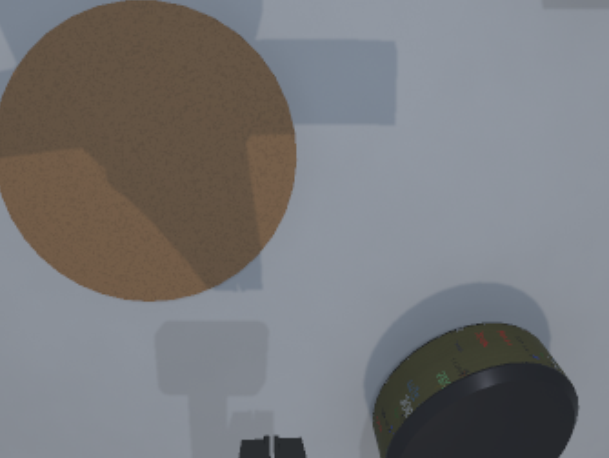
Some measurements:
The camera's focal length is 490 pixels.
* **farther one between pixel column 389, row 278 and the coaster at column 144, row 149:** pixel column 389, row 278
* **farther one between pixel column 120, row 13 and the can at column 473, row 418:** can at column 473, row 418
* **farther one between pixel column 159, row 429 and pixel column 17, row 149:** pixel column 159, row 429
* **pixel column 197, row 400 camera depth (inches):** 7.4
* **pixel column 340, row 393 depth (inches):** 7.6
